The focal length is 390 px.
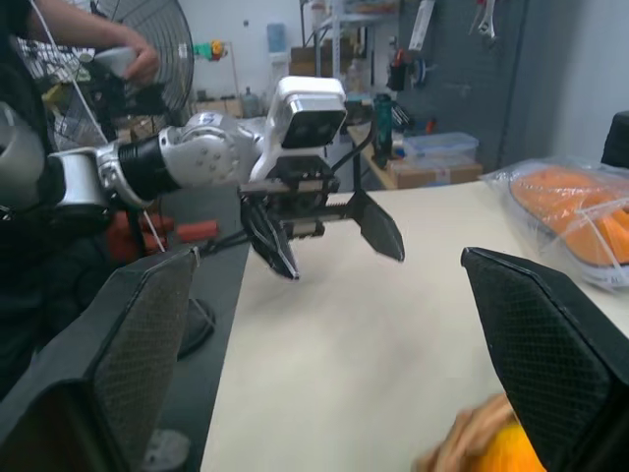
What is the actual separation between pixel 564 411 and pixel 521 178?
550 millimetres

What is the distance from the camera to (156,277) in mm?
76

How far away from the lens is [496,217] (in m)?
0.531

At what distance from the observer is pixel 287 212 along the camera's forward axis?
1.026 ft

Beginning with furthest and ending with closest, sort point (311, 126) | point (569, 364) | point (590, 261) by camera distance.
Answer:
point (590, 261), point (311, 126), point (569, 364)

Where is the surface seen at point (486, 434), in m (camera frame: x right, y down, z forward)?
(0.083, 0.094, 0.181)

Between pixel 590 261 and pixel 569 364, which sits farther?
pixel 590 261

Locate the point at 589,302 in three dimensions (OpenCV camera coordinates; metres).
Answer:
(0.048, 0.012, 0.067)

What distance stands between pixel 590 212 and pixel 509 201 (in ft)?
0.679

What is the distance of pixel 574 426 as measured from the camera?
0.061 m

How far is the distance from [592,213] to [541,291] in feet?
1.200

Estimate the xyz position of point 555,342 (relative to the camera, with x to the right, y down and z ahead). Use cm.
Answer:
(4.2, 1.8, 6.5)

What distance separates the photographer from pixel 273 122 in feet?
0.948

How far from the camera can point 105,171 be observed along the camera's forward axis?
1.135ft

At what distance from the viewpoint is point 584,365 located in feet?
0.194

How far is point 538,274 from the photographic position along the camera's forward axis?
2.89 inches

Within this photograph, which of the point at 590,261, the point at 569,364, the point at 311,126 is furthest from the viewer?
the point at 590,261

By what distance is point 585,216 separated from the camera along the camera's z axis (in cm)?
36.4

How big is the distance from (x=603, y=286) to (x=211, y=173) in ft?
1.313

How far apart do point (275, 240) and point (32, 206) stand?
209 millimetres

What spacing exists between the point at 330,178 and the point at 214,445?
208mm

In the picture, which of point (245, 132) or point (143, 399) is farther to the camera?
point (245, 132)

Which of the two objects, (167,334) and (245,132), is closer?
(167,334)
